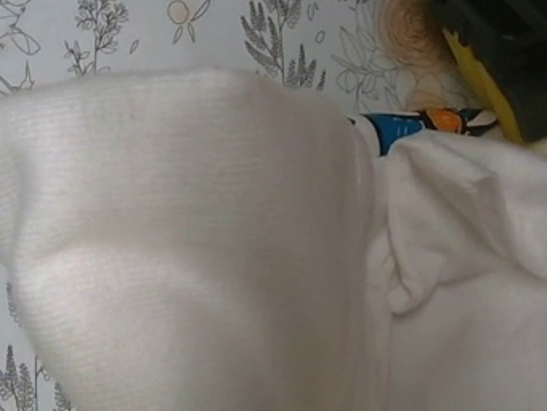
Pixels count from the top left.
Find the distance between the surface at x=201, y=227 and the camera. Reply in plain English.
Approximately 6.6 centimetres.
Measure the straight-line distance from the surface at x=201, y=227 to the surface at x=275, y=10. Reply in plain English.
Around 19.5 centimetres, point to point.
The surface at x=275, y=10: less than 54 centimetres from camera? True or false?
True.
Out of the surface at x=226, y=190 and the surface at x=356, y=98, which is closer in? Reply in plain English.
The surface at x=226, y=190, it seems.
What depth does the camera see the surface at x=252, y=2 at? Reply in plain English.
The depth is 24.1 centimetres.
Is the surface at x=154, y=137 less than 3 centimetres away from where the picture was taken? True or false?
False.
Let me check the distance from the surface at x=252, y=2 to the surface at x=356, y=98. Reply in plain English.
I get 5.6 centimetres.
